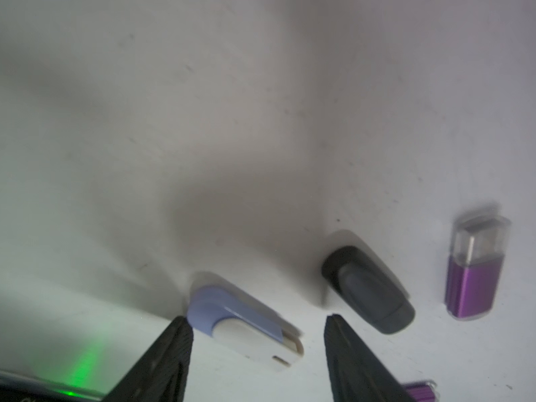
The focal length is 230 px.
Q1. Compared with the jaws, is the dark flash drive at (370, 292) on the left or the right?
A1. right

